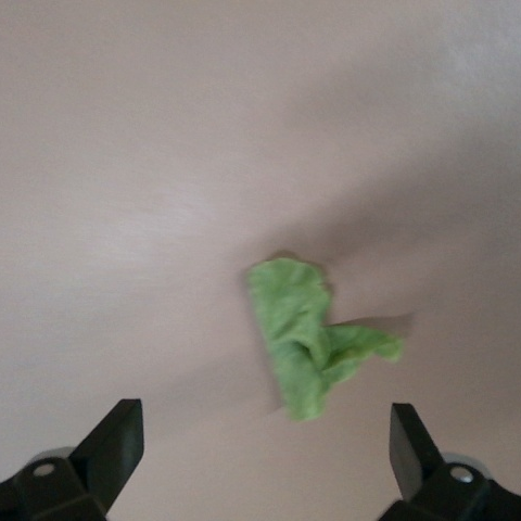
**What 3D move, in the hand's own frame, puts the fingertips on the lettuce? Report lengths in inches. Round it. Use signs: + is left and down and forward.**
-1, 0, 4

